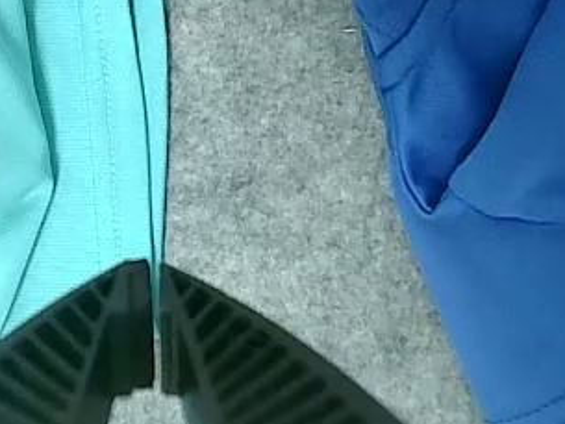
1. Of pixel (23, 369) and pixel (382, 300), which has the smaller depth?
pixel (23, 369)
2. Let me know the depth of pixel (13, 197). Use metres.
0.232
3. Which is more close to camera, pixel (84, 382) or pixel (230, 261)?
pixel (84, 382)
4. How far into the scene is pixel (384, 323), counting from the camera in metres?
0.252
5. Looking at this photo, what's the depth of pixel (454, 132) in metres?
0.229
6. Give an estimate of the distance between pixel (13, 197) and pixel (23, 369). Use metres.
0.138
